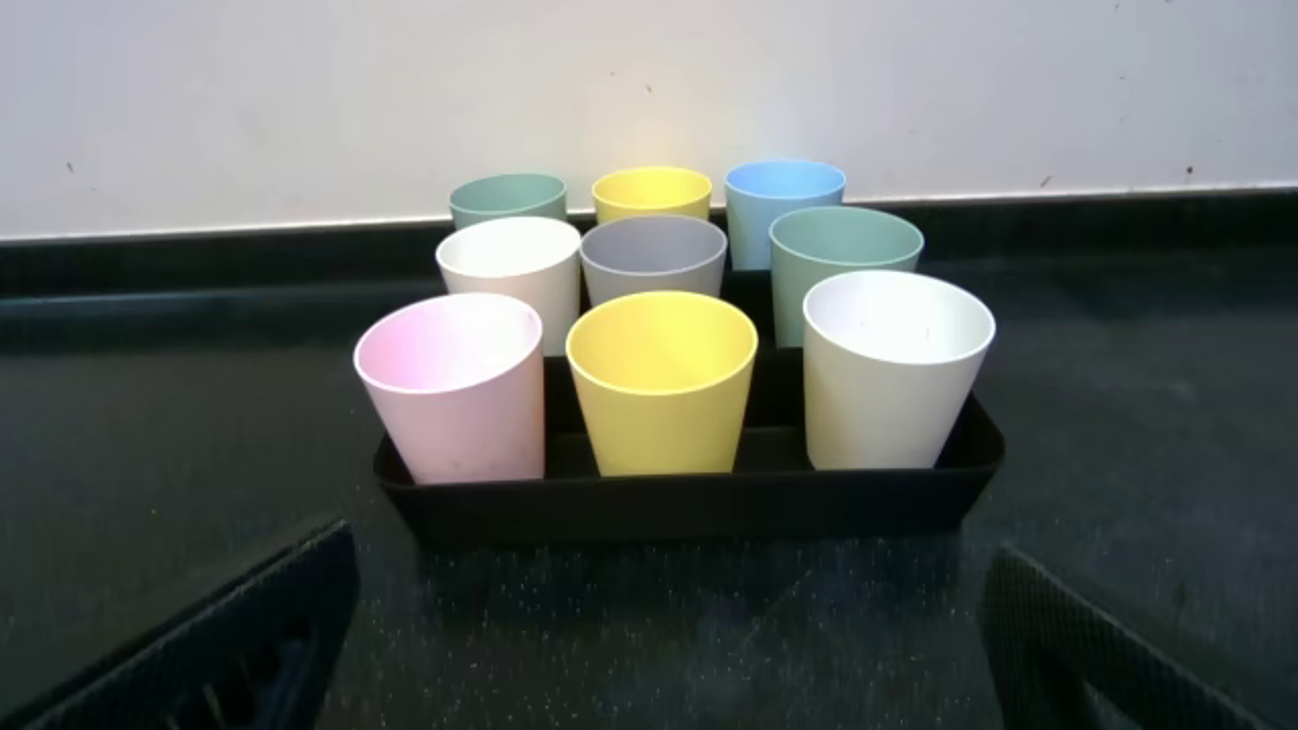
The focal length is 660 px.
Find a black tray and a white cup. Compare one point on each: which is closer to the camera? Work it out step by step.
Black tray: pixel (690, 505), depth ≈ 26.6 cm
White cup: pixel (895, 366), depth ≈ 23.9 cm
Comparison: 23.9 < 26.6
Closer: white cup
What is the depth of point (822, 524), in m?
0.274
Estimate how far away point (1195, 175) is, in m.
0.465
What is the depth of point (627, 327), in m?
0.284
